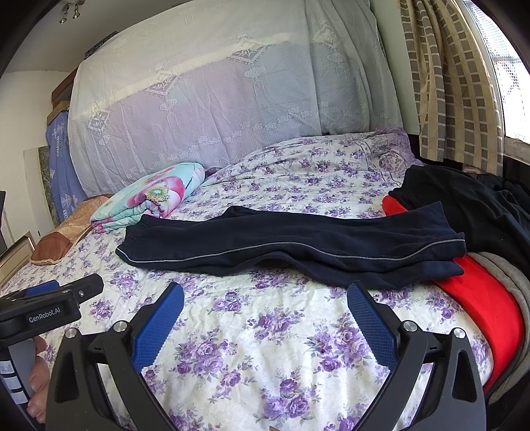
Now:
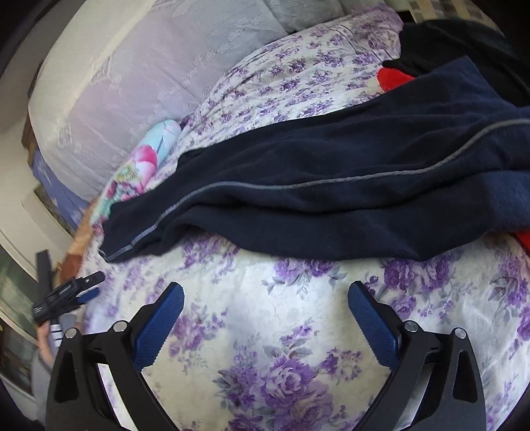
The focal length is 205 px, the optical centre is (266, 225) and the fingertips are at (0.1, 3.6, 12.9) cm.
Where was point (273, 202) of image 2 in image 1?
[329, 261]
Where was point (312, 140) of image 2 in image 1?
[342, 234]
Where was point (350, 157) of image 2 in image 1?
[363, 249]
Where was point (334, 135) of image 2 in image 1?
[354, 235]
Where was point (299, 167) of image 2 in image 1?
[336, 247]
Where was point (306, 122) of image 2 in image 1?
[334, 220]
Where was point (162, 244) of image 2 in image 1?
[227, 268]
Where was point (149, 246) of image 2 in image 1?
[207, 266]
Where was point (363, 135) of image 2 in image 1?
[370, 238]
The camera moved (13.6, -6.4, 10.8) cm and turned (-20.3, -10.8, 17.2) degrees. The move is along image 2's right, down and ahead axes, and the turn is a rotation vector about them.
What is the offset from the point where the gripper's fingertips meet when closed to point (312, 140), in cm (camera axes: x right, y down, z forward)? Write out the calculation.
In image 1: (342, 234)
Lens distortion: small
Without the rotation = (342, 234) rotated by (20.3, 10.8, -17.2) degrees = (385, 123)
Parallax in x = 385 - 312 = 73 px
Pixels from centre = 385 - 266 = 119 px
Depth = (focal length × move right - pixels from centre × move ahead) / parallax = (205 × 13.6 - 119 × 10.8) / 73 = (2788 - 1285.2) / 73 = 1502.8 / 73 = 20.6 cm
Right of the camera ≈ 5.0 cm
Down from the camera ≈ -9.3 cm
Offset = (right, down, depth) - fingertips = (5.0, -9.3, 20.6) - (0.1, 3.6, 12.9) = (4.9, -12.9, 7.7) cm
Would closing now pinch that exact spot? no
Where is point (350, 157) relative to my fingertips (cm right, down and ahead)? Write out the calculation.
In image 1: (363, 249)
Lens distortion: too large to triangulate
Depth ≈ 15.3 cm
Right of the camera ≈ 7.0 cm
Down from the camera ≈ -5.6 cm
Offset = (right, down, depth) - fingertips = (7.0, -5.6, 15.3) - (0.1, 3.6, 12.9) = (6.9, -9.2, 2.4) cm
Would closing now pinch that exact spot? no
